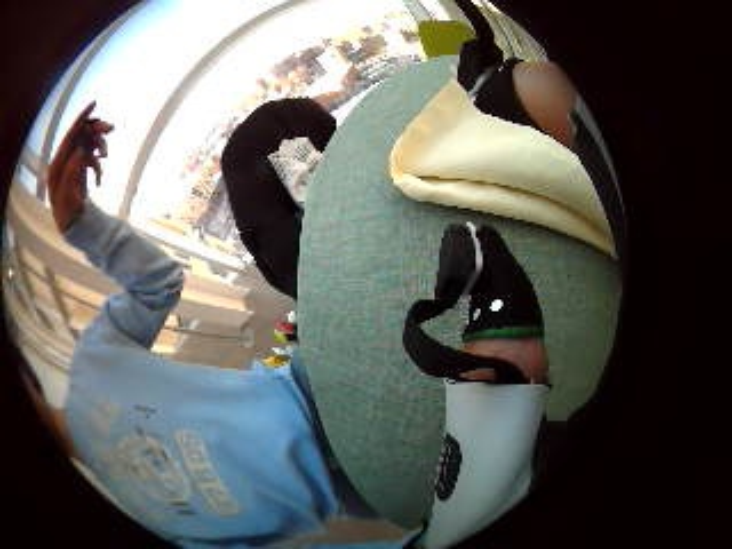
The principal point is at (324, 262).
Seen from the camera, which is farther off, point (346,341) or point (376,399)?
point (346,341)
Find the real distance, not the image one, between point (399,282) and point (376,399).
around 10.7 cm
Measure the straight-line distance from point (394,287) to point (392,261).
around 2.4 cm
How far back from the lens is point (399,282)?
around 15.0 cm
